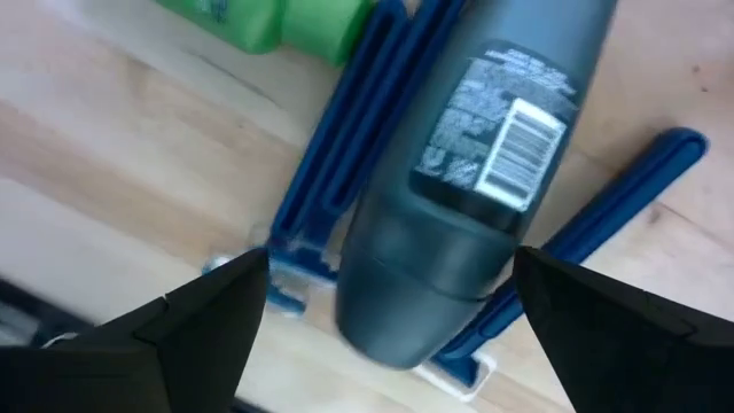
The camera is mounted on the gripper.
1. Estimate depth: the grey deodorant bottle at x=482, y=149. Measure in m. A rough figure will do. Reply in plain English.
The depth of the grey deodorant bottle at x=482, y=149 is 0.08 m.
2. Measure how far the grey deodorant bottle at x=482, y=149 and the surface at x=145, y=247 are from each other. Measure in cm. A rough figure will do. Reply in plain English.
The estimated distance from the surface at x=145, y=247 to the grey deodorant bottle at x=482, y=149 is 15 cm.
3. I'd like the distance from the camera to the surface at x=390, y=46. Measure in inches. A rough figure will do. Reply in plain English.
The estimated depth of the surface at x=390, y=46 from the camera is 4 in.
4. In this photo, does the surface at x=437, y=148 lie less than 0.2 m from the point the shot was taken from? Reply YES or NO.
YES
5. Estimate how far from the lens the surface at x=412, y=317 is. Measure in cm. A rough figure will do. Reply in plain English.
The camera sees the surface at x=412, y=317 at a depth of 10 cm.
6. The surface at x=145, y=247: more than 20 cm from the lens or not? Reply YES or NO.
NO
